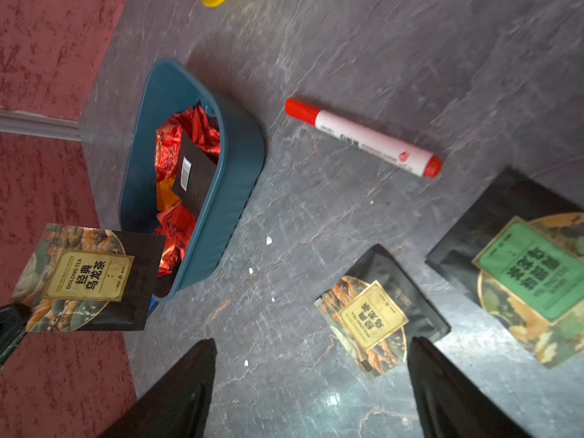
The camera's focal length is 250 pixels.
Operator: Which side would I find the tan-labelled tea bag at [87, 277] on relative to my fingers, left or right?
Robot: left
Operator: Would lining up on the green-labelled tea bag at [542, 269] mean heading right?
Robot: yes
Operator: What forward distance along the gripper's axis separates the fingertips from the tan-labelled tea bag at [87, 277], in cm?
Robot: 9.2
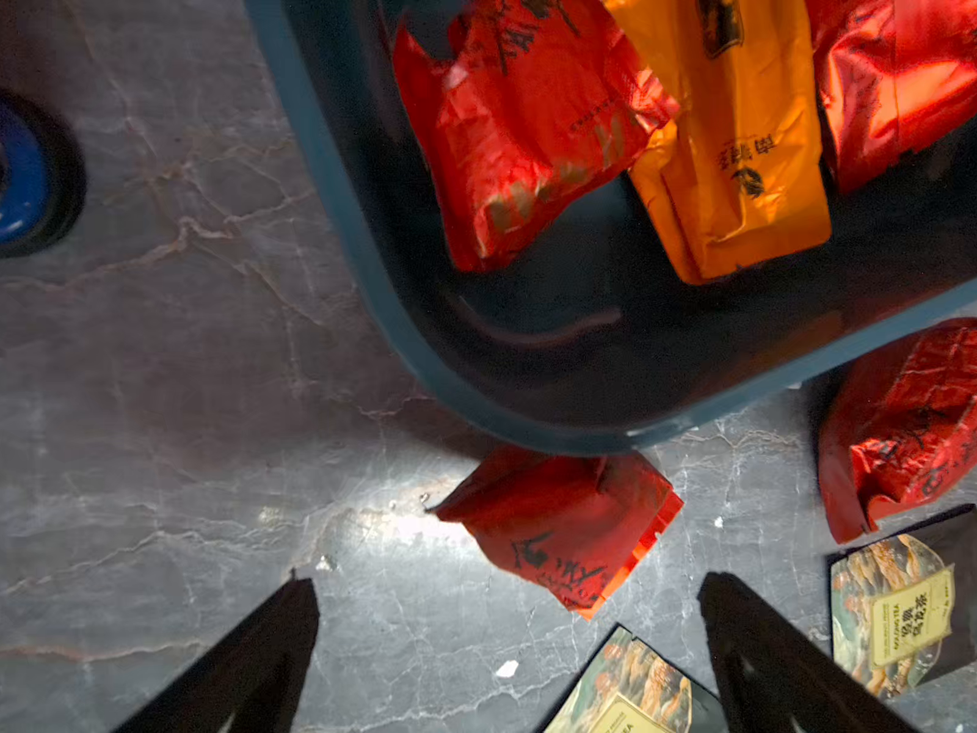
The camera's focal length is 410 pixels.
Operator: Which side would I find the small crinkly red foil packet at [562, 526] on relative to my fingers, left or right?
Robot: right
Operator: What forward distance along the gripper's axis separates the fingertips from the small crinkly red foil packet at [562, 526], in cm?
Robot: 1.3
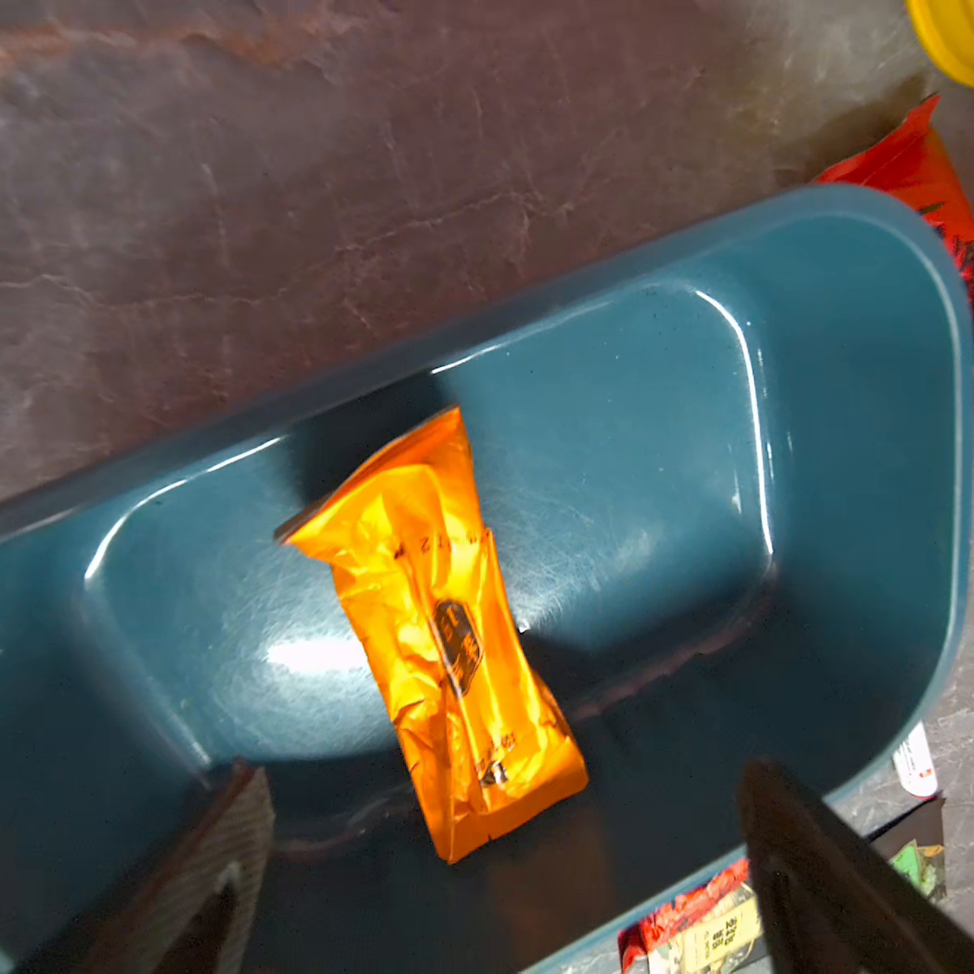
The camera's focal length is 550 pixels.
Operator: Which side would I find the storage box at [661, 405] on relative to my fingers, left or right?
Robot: right
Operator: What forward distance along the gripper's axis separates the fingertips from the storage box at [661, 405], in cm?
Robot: 11.0
